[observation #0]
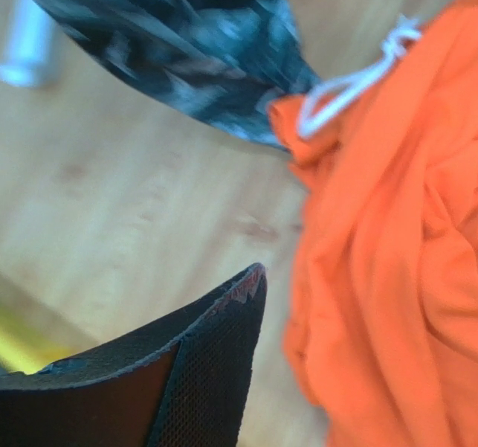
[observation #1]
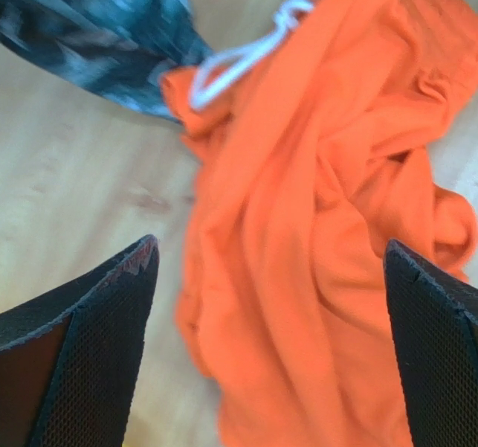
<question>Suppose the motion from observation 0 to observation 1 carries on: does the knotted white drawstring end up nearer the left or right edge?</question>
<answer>left</answer>
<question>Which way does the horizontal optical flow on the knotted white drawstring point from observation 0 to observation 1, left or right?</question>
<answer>left</answer>
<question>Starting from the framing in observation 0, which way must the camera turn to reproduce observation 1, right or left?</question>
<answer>right</answer>
